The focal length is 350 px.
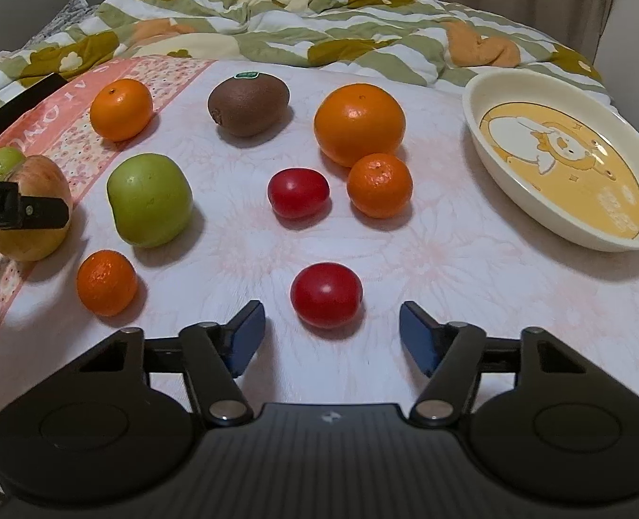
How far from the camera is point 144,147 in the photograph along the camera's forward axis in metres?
0.251

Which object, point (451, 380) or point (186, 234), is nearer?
point (451, 380)

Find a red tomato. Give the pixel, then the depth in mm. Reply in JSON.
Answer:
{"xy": [326, 295], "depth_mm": 157}

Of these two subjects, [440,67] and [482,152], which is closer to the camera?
[482,152]

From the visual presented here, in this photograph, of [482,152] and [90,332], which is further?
[482,152]

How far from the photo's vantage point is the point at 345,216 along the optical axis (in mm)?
208

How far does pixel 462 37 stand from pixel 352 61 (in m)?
0.334

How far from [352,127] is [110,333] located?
184mm

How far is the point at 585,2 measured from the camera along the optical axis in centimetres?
73.7

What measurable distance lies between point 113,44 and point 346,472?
1117mm

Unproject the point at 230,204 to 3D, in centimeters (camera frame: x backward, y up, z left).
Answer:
(-21.5, 3.4, 5.6)

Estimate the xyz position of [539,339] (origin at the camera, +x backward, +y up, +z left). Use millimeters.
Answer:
(-78, -22, -57)

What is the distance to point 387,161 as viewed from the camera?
18.8 cm

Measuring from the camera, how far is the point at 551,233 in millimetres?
195

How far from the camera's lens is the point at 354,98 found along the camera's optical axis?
19.9 centimetres

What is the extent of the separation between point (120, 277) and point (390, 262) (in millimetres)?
145

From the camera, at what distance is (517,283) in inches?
7.04

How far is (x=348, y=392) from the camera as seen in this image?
15.4 centimetres
